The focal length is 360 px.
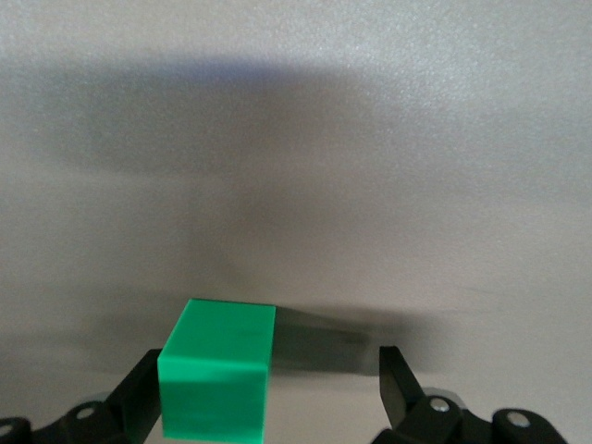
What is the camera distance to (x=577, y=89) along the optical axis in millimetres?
111

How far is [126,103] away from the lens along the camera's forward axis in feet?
0.375

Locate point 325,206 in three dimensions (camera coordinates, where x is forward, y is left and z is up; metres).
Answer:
(0.126, -0.009, 0.006)

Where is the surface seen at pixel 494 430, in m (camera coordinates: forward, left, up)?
(0.096, -0.053, -0.056)

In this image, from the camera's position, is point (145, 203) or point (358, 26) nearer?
point (358, 26)

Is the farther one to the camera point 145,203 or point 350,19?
point 145,203

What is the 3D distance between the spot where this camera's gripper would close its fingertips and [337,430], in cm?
4.6

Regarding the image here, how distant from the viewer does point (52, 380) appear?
155mm

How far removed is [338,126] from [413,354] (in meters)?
0.098

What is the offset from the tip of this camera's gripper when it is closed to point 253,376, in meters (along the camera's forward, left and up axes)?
(-0.054, 0.003, 0.012)

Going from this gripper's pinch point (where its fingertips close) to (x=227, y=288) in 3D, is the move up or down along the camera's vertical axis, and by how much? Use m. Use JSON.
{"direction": "up", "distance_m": 0.035}

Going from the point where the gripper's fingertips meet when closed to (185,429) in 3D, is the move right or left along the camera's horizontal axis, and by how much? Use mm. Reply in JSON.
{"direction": "left", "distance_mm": 27}

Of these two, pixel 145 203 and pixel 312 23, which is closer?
pixel 312 23

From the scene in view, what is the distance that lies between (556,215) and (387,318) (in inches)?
2.80

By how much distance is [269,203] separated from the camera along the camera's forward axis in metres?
0.126

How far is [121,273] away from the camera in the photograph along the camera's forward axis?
13.6 centimetres

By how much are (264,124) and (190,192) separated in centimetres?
3.5

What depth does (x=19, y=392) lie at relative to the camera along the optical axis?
0.158m

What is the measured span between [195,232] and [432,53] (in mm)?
98

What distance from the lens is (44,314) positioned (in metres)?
0.143

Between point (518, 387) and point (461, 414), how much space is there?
0.074 m

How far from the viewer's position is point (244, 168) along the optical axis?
12.1cm

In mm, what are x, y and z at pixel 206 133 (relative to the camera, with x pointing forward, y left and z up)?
(117, 30, 30)

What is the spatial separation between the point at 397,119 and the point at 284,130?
37 millimetres

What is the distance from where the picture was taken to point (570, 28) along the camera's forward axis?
105 millimetres
